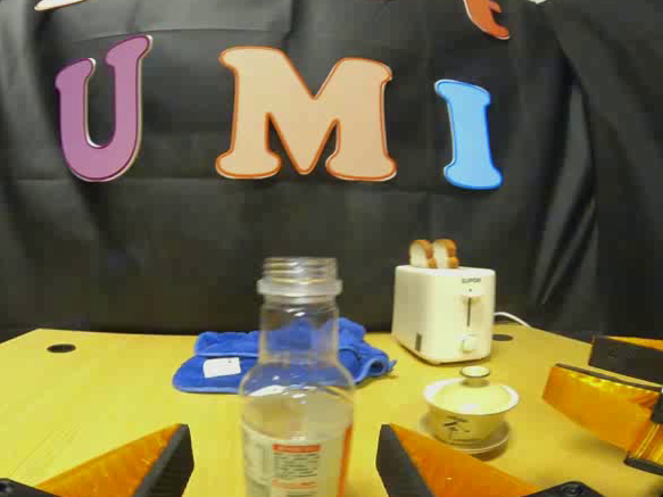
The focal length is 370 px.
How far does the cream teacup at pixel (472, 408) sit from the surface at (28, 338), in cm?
71.2
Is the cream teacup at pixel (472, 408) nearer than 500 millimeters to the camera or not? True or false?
true
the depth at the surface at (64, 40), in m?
0.504
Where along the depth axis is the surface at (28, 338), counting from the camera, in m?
0.481
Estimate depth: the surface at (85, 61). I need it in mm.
526
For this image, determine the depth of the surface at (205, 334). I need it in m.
0.533
